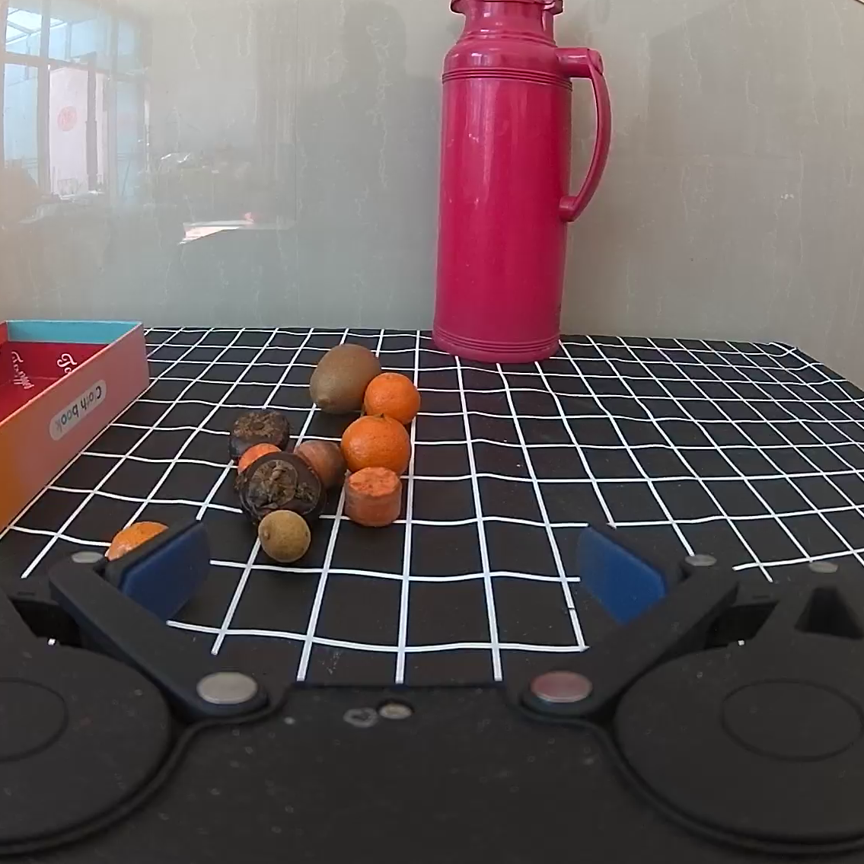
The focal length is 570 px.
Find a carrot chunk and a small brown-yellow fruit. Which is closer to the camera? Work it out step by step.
Carrot chunk: at (374, 495), depth: about 29.2 cm
Small brown-yellow fruit: at (285, 535), depth: about 25.7 cm
Depths: 25.7 < 29.2
Closer: small brown-yellow fruit
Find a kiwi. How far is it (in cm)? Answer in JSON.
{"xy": [343, 368], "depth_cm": 41.2}
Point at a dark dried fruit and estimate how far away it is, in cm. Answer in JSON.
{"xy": [281, 486], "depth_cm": 28.4}
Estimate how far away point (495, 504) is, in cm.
31.8
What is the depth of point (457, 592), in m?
0.249
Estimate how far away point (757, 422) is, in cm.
41.8
